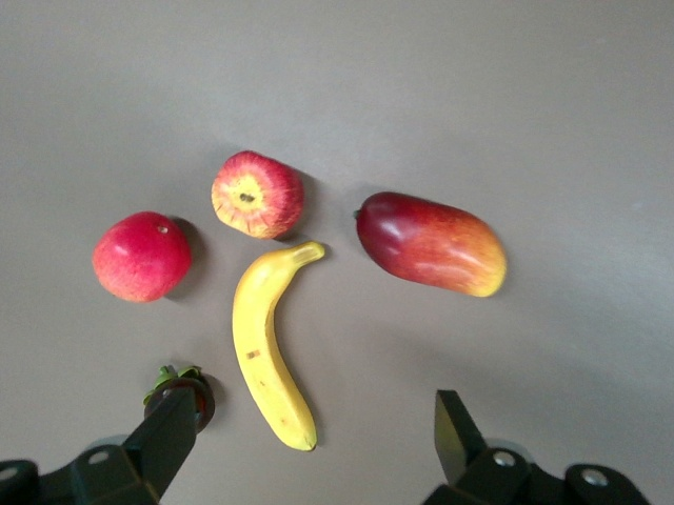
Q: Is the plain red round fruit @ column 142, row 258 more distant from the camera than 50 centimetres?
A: no
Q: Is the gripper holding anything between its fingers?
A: No, its fingers are open with nothing held between them
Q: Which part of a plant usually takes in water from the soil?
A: The roots
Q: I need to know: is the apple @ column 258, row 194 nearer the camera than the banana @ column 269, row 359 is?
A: yes
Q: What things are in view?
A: A banana, a mango, a striped apple, a round red fruit, a dark fruit with green leaves, and black gripper fingers
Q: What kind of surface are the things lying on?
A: A plain, smooth grey surface
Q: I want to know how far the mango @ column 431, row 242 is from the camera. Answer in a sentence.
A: I'd estimate 29.6 centimetres.
